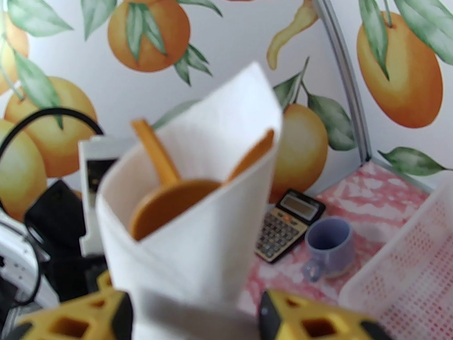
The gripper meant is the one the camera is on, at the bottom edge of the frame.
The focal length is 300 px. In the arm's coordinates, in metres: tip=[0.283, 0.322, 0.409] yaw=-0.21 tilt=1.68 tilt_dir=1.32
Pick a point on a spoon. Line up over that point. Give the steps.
Spoon: pixel (169, 207)
Going straight down, the gripper lands at: (203, 308)
Error right in the picture ~ 0.003 m
Error up in the picture ~ 0.011 m
Picture right, in the arm's axes = (cos(yaw), sin(yaw)) = (cos(-0.21), sin(-0.21)) = (0.978, -0.208)
Picture up, in the arm's axes = (-sin(yaw), cos(yaw)) = (0.208, 0.978)
Move = error right * picture right + error up * picture up = 0.003 * (0.978, -0.208) + 0.011 * (0.208, 0.978) = (0.005, 0.010) m
New position = tip + move = (0.283, 0.322) + (0.005, 0.010) = (0.288, 0.332) m
Distance to move = sqrt(0.005**2 + 0.010**2) = 0.011 m
Lined up before the move (within 0.02 m)? 0.011 < 0.02, so yes
